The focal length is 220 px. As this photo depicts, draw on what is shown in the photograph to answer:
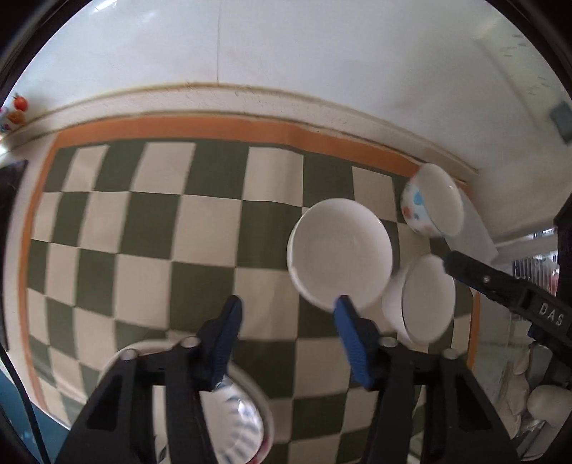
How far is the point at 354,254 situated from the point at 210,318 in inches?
6.98

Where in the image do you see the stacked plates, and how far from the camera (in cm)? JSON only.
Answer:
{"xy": [232, 418], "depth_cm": 18.2}

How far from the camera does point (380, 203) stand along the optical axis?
11.97 inches

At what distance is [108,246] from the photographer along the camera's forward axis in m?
0.204

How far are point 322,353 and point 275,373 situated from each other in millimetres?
61

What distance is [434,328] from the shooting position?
0.224m

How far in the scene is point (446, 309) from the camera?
0.237m

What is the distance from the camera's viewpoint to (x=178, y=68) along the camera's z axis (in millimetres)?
193

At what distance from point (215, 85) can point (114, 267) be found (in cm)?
27.1

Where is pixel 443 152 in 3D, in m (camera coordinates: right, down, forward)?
(0.303, -0.176, 0.325)

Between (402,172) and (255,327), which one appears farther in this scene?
(402,172)

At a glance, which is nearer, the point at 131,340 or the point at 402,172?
the point at 131,340

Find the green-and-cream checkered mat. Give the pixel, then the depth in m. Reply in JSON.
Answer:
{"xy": [150, 228], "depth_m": 0.223}

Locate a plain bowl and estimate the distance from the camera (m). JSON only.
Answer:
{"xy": [425, 300], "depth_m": 0.237}

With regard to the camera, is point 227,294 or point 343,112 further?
point 343,112

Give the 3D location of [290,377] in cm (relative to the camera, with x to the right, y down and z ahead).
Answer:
(0.2, 16.1, 22.7)

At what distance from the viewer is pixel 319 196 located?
0.921ft

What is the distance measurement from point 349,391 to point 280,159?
0.326m

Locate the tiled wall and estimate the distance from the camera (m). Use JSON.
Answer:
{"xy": [286, 54], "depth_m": 0.188}

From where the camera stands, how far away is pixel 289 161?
0.921 ft

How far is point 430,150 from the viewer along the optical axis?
0.321 m
